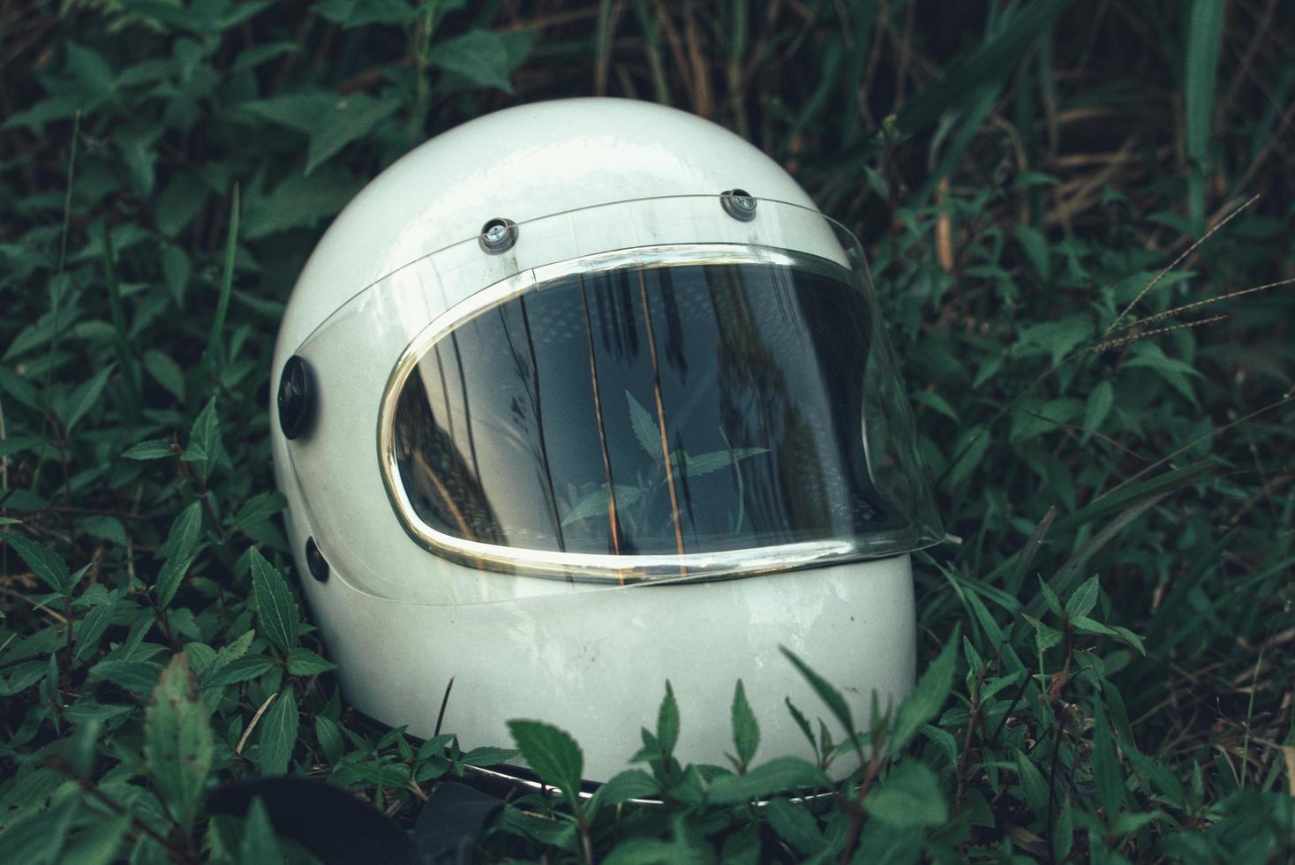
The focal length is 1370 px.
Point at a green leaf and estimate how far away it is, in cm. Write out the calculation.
Position in the image: (177, 740)
Edges: (174, 657), (185, 831)
Size in the image = sqrt((185 - 174)^2 + (831 - 657)^2) = 174 px
Real size: about 5.8 cm
Distance from the camera = focal length * real size / size in the image = 1370 * 5.8 / 174 = 45.7 cm
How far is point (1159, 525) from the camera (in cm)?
73.6
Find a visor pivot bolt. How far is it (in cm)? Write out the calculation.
Position in the image: (296, 398)
Edges: (294, 438), (297, 355)
Size in the image = sqrt((297 - 294)^2 + (438 - 355)^2) = 83 px
Real size: about 3.6 cm
Distance from the camera = focal length * real size / size in the image = 1370 * 3.6 / 83 = 59.4 cm
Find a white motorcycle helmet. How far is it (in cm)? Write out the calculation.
Position in the image: (598, 440)
Edges: (359, 197), (867, 715)
Size in the image = sqrt((867 - 359)^2 + (715 - 197)^2) = 726 px
Real size: about 29.6 cm
Distance from the camera = focal length * real size / size in the image = 1370 * 29.6 / 726 = 55.9 cm
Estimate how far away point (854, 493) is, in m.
0.57
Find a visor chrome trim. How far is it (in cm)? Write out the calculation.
Position in the image: (612, 562)
Edges: (386, 387), (918, 531)
Size in the image = sqrt((918 - 386)^2 + (531 - 387)^2) = 551 px
Real size: about 22.2 cm
Distance from the camera = focal length * real size / size in the image = 1370 * 22.2 / 551 = 55.2 cm
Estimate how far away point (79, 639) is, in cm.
55.3
